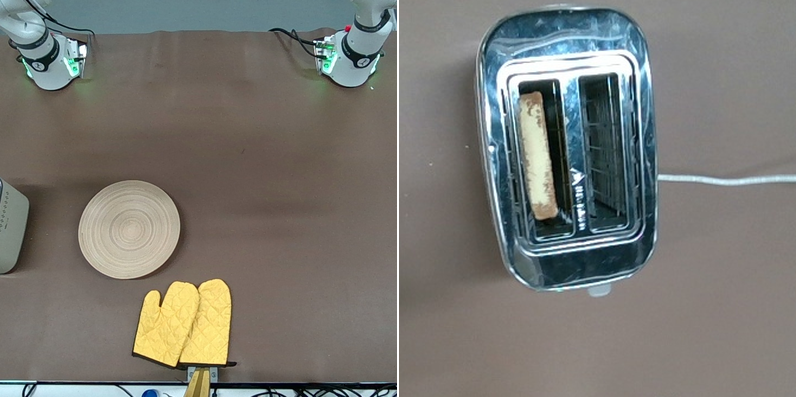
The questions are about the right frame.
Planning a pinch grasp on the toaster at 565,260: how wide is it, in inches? 6.2 inches
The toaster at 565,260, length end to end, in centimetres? 24.4 centimetres
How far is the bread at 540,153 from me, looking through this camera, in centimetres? 40.8 centimetres
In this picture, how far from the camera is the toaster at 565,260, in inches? 16.8 inches
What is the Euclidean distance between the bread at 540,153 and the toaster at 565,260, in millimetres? 100 millimetres
